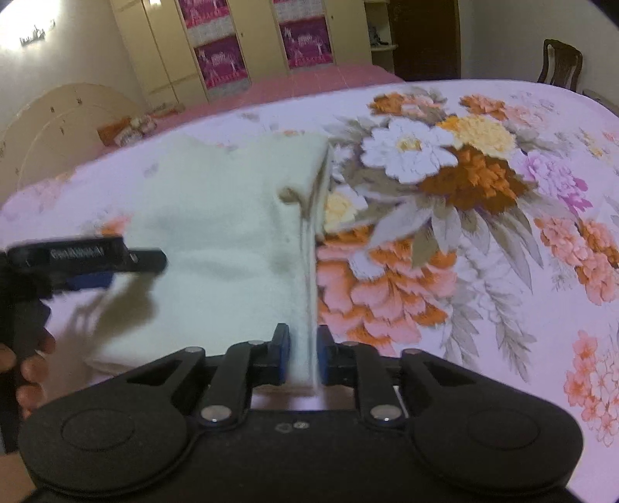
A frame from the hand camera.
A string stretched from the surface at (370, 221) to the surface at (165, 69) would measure 2764 mm.
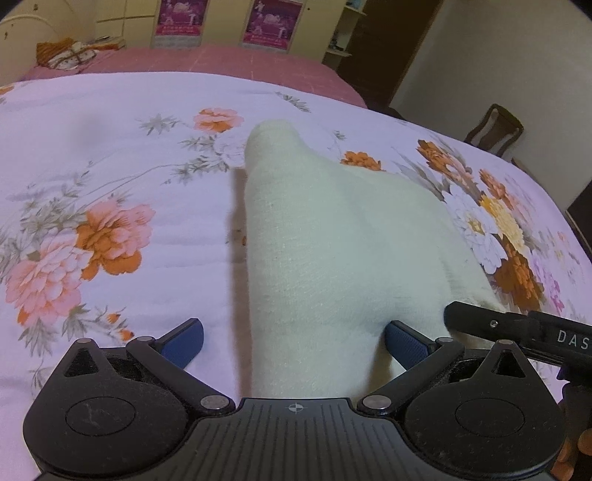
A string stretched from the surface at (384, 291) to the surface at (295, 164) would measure 94 mm.
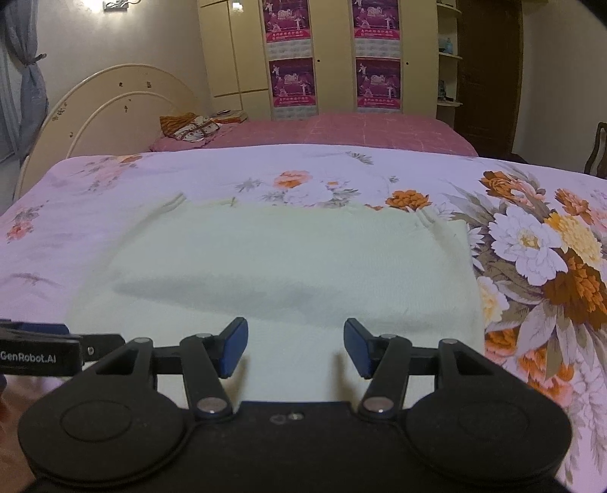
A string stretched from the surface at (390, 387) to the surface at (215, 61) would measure 2882 mm.
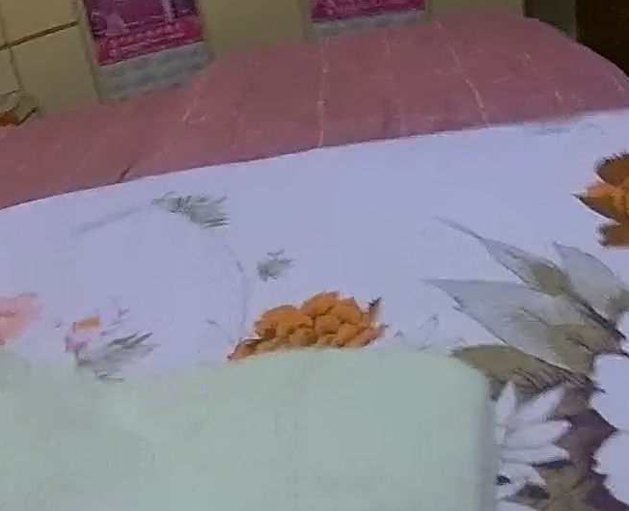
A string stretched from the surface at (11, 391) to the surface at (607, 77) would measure 1396 mm.
